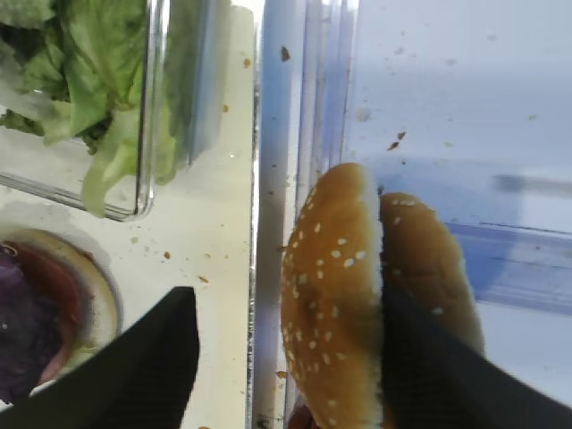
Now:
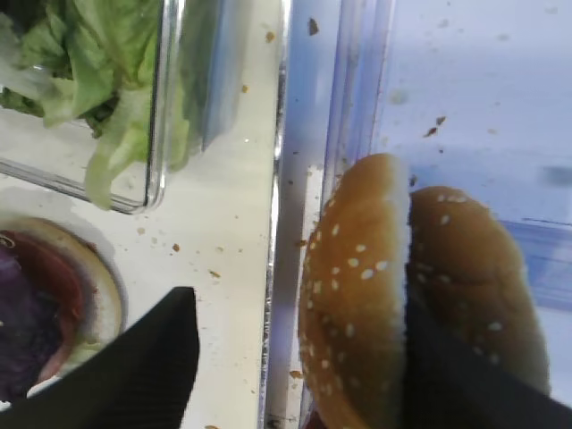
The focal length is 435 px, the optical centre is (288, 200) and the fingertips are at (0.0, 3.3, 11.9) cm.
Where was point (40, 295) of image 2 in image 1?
[41, 300]
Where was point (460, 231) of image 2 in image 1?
[409, 229]
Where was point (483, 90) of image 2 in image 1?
[438, 108]
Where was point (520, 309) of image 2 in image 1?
[458, 296]
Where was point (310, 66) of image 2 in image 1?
[284, 89]
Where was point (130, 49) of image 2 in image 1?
[121, 75]
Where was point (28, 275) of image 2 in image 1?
[29, 282]
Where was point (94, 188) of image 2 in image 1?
[90, 198]
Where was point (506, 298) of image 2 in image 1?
[446, 286]
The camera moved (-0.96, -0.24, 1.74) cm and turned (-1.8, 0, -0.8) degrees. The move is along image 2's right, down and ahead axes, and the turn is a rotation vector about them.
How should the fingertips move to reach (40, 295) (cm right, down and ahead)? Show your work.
In image 1: (41, 300)
Lens distortion: small
With the camera's turn undone = (41, 300) rotated by (1.8, 0, 0.8) degrees = (41, 282)
Parallax in y = 282 − 295 = -13 px
Pixels from centre = 282 − 200 = 82 px
Depth = (focal length × move down − pixels from centre × move ahead) ÷ parallax = (435 × (-0.24) − 82 × 1.74) ÷ (-13) = (-104.4 − 142.68) ÷ (-13) = -247.08 ÷ (-13) = 19.0 cm
Right of the camera = (x − centre x) × depth ÷ focal length = (40 − 288) × 19.0 ÷ 435 = -10.8 cm
Down from the camera = (y − centre y) × depth ÷ focal length = (295 − 200) × 19.0 ÷ 435 = 4.1 cm
Offset = (right, down, depth) − fingertips = (-10.8, 4.1, 19.0) − (0.0, 3.3, 11.9) = (-10.8, 0.8, 7.1) cm
Between the fingers? no
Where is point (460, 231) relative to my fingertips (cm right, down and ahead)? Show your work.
In image 1: (409, 229)
Lens distortion: small
With the camera's turn undone = (409, 229) rotated by (1.8, 0, 0.8) degrees = (408, 217)
Parallax in x = 408 − 460 = -52 px
Pixels from centre = 408 − 288 = 120 px
Depth = (focal length × move right − pixels from centre × move ahead) ÷ parallax = (435 × (-0.96) − 120 × 1.74) ÷ (-52) = (-417.6 − 208.8) ÷ (-52) = -626.4 ÷ (-52) = 12.0 cm
Right of the camera = (x − centre x) × depth ÷ focal length = (460 − 288) × 12.0 ÷ 435 = 4.7 cm
Down from the camera = (y − centre y) × depth ÷ focal length = (231 − 200) × 12.0 ÷ 435 = 0.9 cm
Offset = (right, down, depth) − fingertips = (4.7, 0.9, 12.0) − (0.0, 3.3, 11.9) = (4.7, -2.4, 0.1) cm
Between the fingers? no
